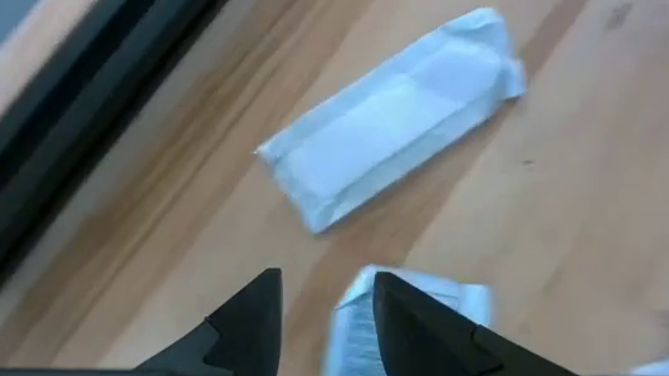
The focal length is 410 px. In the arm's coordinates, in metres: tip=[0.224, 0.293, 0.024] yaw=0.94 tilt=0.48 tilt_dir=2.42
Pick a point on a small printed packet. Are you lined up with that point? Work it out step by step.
Small printed packet: at (360, 359)
Where the gripper would land: (329, 291)
Error right in the picture: about 0.009 m
Error up in the picture: about -0.021 m
Picture right, in the arm's axes = (cos(yaw), sin(yaw)) = (cos(0.94), sin(0.94)) = (0.590, 0.808)
Picture up, in the arm's axes = (-sin(yaw), cos(yaw)) = (-0.808, 0.590)
Move = error right * picture right + error up * picture up = 0.009 * (0.590, 0.808) + (-0.021) * (-0.808, 0.590) = (0.022, -0.005) m
Target = tip + move = (0.224, 0.293) + (0.022, -0.005) = (0.246, 0.288) m
Distance to move = sqrt(0.022^2 + (-0.005)^2) = 0.023 m
Lined up (within 0.02 m)? 0.023 >= 0.02, so no
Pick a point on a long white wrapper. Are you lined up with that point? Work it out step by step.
Long white wrapper: at (398, 118)
Where the gripper would land: (329, 291)
Error right in the picture: about 0.021 m
Error up in the picture: about 0.053 m
Picture right, in the arm's axes = (cos(yaw), sin(yaw)) = (cos(0.94), sin(0.94)) = (0.590, 0.808)
Picture up, in the arm's axes = (-sin(yaw), cos(yaw)) = (-0.808, 0.590)
Move = error right * picture right + error up * picture up = 0.021 * (0.590, 0.808) + 0.053 * (-0.808, 0.590) = (-0.030, 0.048) m
Target = tip + move = (0.224, 0.293) + (-0.030, 0.048) = (0.194, 0.341) m
Distance to move = sqrt((-0.030)^2 + 0.048^2) = 0.057 m
Lined up (within 0.02 m)? 0.057 >= 0.02, so no
